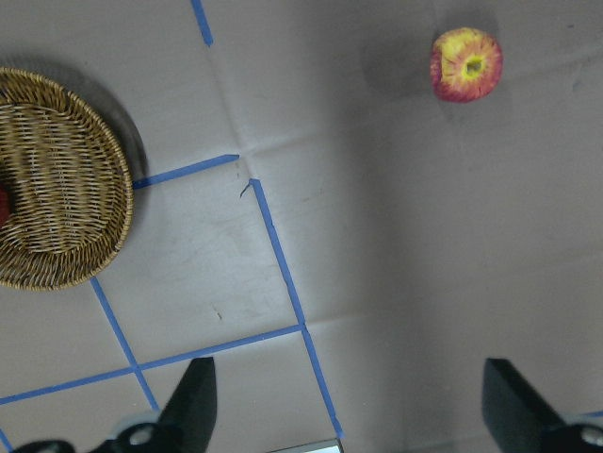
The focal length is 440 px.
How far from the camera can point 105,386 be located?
0.620 metres

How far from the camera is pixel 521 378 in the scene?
121 mm

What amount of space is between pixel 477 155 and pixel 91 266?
1.551 ft

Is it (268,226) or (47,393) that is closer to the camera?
(268,226)

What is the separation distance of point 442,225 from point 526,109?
6.24 inches

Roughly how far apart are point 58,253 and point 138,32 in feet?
0.932

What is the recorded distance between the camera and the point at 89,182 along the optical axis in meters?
0.517

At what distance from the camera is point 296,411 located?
0.634m

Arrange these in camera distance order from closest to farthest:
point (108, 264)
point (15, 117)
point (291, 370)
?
point (15, 117) → point (108, 264) → point (291, 370)

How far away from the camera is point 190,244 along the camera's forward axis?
548 millimetres

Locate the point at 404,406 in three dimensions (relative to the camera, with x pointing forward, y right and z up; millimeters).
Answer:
(629, 136, -258)

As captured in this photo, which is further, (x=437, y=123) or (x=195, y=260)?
(x=195, y=260)

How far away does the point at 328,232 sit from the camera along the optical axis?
0.542m

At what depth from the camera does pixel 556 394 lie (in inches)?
24.47

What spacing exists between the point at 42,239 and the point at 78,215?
5.8 centimetres

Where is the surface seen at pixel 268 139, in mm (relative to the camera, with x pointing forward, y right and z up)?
(503, -46, 99)

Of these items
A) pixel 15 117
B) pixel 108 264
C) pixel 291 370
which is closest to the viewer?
pixel 15 117

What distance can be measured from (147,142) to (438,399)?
518mm

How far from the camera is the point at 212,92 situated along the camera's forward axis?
19.12 inches

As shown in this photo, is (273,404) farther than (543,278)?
Yes

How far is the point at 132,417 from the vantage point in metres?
0.639

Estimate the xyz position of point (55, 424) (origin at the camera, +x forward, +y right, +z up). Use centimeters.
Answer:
(64.4, -37.5, -29.2)

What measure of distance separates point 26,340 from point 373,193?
0.504 metres
